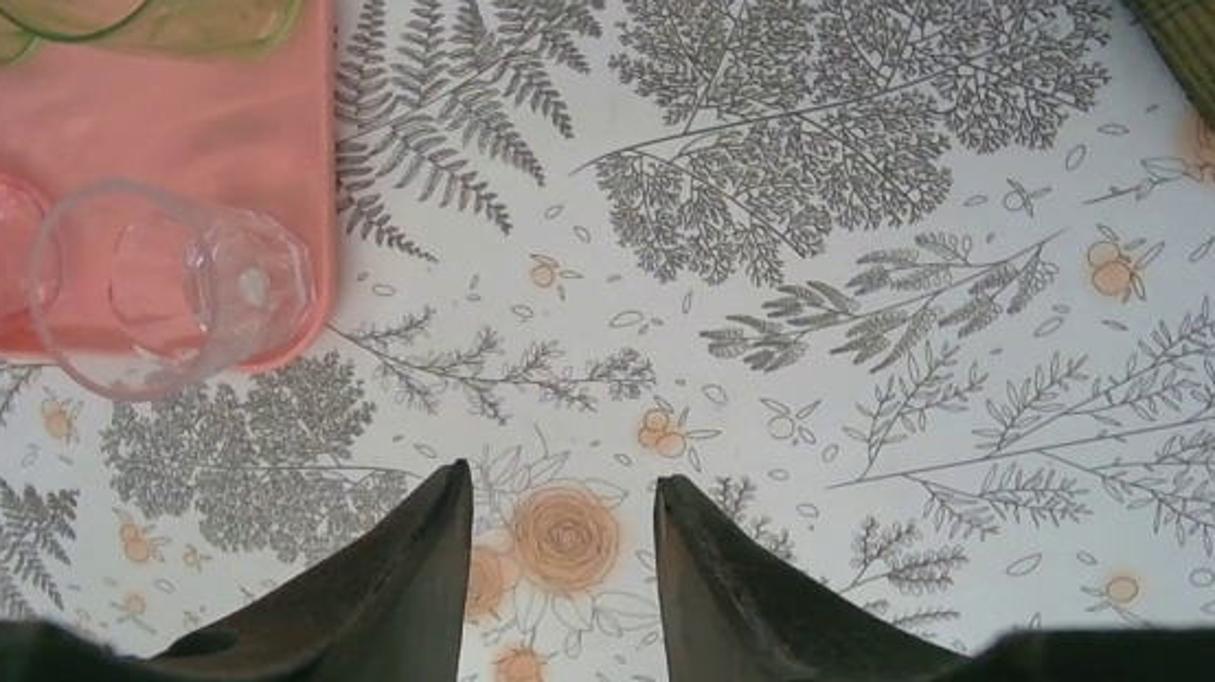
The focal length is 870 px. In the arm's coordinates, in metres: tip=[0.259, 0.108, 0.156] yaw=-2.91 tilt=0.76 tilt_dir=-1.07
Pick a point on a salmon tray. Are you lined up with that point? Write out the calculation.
Salmon tray: at (130, 112)
Where the gripper would land, going straight down: (676, 380)
Offset right in the picture ≈ -0.201 m
Offset up in the picture ≈ 0.095 m
Picture right, in the arm's axes = (cos(yaw), sin(yaw)) = (cos(-2.91), sin(-2.91)) = (-0.973, -0.230)
Picture up, in the arm's axes = (-sin(yaw), cos(yaw)) = (0.230, -0.973)
Move = offset right × picture right + offset up × picture up = -0.201 × (-0.973, -0.230) + 0.095 × (0.230, -0.973) = (0.217, -0.046) m
New position = tip + move = (0.259, 0.108) + (0.217, -0.046) = (0.476, 0.062) m
Distance to move = √(0.217² + (-0.046)²) = 0.222 m
Lined up (within 0.02 m)? 0.222 ≥ 0.02, so no
